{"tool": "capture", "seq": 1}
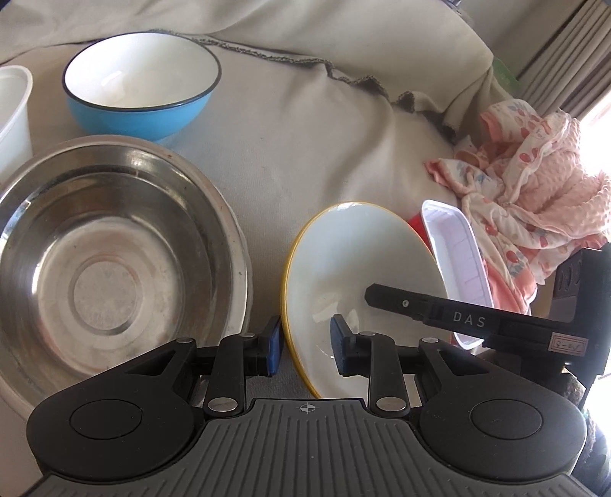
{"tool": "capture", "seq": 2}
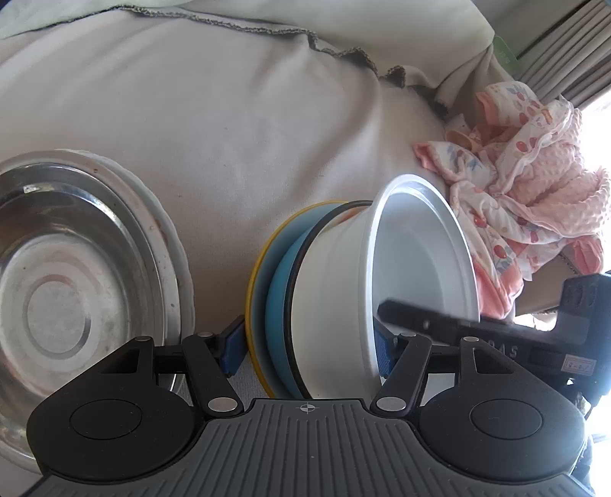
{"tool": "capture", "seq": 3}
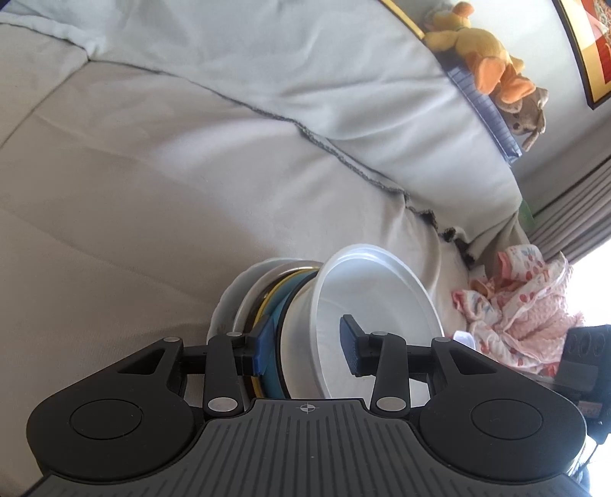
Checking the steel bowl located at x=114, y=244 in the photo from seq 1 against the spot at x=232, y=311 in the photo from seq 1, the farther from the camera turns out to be the steel bowl located at x=114, y=244 in the photo from seq 1.
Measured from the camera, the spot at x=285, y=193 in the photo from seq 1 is 26.4 centimetres away.
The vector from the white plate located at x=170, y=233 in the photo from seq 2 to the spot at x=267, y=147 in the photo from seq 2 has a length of 15.0 centimetres.
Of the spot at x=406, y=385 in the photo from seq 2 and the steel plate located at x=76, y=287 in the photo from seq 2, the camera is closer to the spot at x=406, y=385 in the photo from seq 2.
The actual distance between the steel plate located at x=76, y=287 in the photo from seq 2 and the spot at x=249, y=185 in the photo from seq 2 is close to 15.9 centimetres.
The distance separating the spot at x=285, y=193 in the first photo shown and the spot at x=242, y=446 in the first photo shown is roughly 23.7 centimetres.
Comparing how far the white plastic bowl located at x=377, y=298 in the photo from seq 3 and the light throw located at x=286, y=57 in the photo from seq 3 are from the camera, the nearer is the white plastic bowl.
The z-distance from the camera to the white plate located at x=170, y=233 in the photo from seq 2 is 14.1 centimetres.
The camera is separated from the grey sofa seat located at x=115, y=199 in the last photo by 22.1 centimetres.
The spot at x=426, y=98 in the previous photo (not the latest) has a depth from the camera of 54.3 centimetres.
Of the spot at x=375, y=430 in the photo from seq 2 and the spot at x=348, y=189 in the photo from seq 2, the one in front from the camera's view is the spot at x=375, y=430 in the photo from seq 2.
